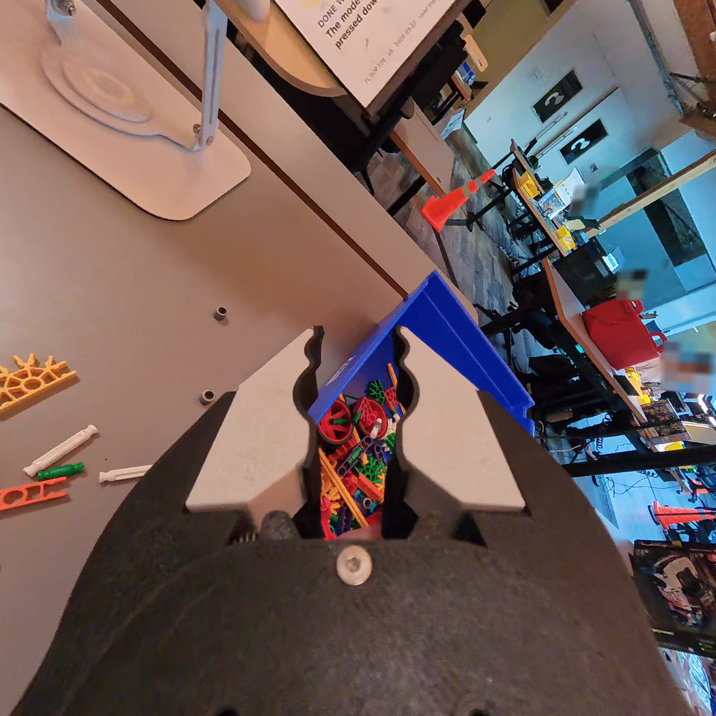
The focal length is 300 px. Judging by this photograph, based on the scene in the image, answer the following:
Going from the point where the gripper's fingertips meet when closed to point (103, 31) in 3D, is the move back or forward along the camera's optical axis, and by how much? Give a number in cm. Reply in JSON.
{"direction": "forward", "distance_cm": 14.4}

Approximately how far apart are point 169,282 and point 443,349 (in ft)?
1.00

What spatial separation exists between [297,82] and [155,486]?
9.53 inches

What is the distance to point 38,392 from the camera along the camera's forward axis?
0.17m

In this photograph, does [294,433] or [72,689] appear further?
[294,433]

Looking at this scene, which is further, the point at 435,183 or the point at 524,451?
the point at 435,183

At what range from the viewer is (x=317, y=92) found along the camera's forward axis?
0.656 feet

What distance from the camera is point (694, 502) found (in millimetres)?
4737

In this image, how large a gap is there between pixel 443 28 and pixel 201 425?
0.28 m

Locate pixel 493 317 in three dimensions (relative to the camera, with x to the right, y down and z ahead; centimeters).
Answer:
(128.7, -38.8, 285.2)

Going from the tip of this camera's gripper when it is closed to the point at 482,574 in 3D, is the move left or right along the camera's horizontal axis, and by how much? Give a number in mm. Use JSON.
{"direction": "right", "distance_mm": 20}

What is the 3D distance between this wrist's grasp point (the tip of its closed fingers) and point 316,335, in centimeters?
3.4

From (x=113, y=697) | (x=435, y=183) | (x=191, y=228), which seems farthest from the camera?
(x=435, y=183)

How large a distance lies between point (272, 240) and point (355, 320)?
0.13 metres

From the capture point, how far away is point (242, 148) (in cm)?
37.1

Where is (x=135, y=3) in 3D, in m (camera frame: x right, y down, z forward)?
(-0.257, -0.408, 0.346)

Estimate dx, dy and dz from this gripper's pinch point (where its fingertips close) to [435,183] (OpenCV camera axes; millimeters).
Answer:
(377, -832, 1307)

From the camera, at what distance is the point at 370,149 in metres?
1.28

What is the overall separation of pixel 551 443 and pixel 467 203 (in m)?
3.48

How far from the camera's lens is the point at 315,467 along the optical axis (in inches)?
2.96

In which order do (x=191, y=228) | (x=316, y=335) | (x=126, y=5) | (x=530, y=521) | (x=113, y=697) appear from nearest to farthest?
(x=113, y=697), (x=530, y=521), (x=316, y=335), (x=191, y=228), (x=126, y=5)

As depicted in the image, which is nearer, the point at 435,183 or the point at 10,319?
the point at 10,319

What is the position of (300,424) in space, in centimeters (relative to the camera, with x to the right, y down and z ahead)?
(-1.5, 1.8, 8.0)

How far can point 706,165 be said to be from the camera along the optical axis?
4743 millimetres

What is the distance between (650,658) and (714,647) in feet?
4.85

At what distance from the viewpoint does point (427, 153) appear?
1545 millimetres

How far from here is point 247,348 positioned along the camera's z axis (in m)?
0.27
